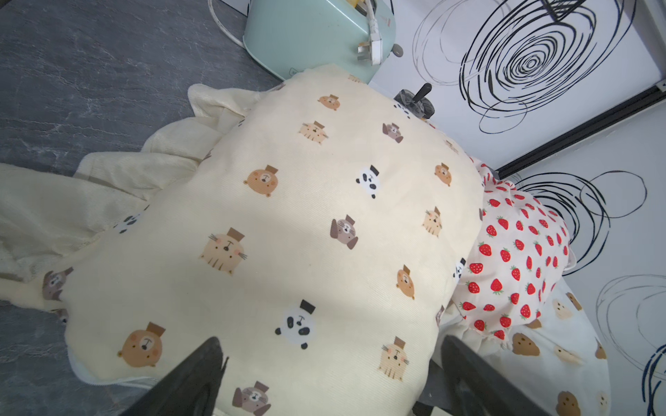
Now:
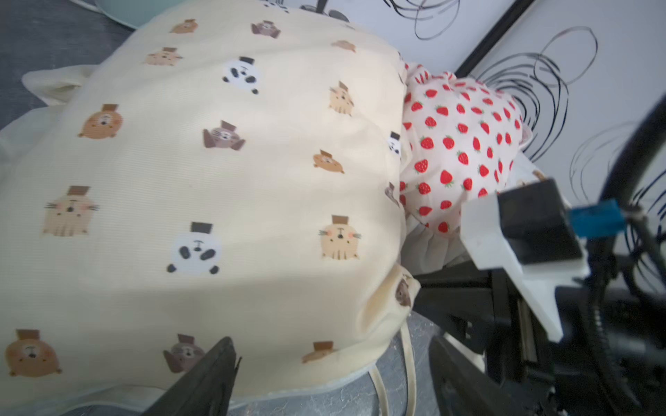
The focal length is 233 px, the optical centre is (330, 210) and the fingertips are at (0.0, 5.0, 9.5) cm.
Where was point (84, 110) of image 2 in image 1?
[250, 158]
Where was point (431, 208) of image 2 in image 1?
[475, 306]
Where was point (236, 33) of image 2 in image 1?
[370, 129]
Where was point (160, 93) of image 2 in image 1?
[310, 173]
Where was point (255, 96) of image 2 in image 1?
[373, 201]
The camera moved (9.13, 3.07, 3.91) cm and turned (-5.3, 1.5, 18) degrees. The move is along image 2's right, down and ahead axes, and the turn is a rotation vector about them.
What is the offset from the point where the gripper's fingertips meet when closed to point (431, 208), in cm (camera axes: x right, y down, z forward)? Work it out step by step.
Same point in image 1: (475, 306)
Lens distortion: small
Corrected for the turn = (475, 306) rotated by (5.3, -1.5, -18) degrees = (482, 235)
Shift in x = 482 − 431 = 51 px
Pixels from centre = 482 − 330 = 152 px
Depth = (focal length × move right − pixels from centre × move ahead) / shift = (233 × 9.13 − 152 × 3.91) / 51 = (2127.29 − 594.32) / 51 = 1532.97 / 51 = 30.1 cm
Right of the camera = (x − centre x) × depth / focal length = (431 − 330) × 30.1 / 233 = 13.0 cm
Down from the camera = (y − centre y) × depth / focal length = (208 − 210) × 30.1 / 233 = -0.3 cm
Offset = (right, down, depth) − fingertips = (13.0, -0.3, 30.1) − (0.0, 5.0, 9.5) = (13.0, -5.3, 20.6) cm
Between the fingers? no
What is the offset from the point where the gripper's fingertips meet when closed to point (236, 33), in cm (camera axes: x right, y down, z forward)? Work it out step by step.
Same point in image 1: (370, 129)
Lens distortion: small
Corrected for the turn = (370, 129) rotated by (5.3, -1.5, -18) degrees = (334, 97)
Shift in x = 334 − 236 = 98 px
Pixels from centre = 334 − 330 = 4 px
Depth = (focal length × move right − pixels from centre × move ahead) / shift = (233 × 9.13 − 4 × 3.91) / 98 = (2127.29 − 15.64) / 98 = 2111.65 / 98 = 21.5 cm
Right of the camera ≈ -8.7 cm
Down from the camera ≈ -15.3 cm
Offset = (right, down, depth) − fingertips = (-8.7, -15.3, 21.5) − (0.0, 5.0, 9.5) = (-8.7, -20.3, 12.0) cm
Between the fingers? no
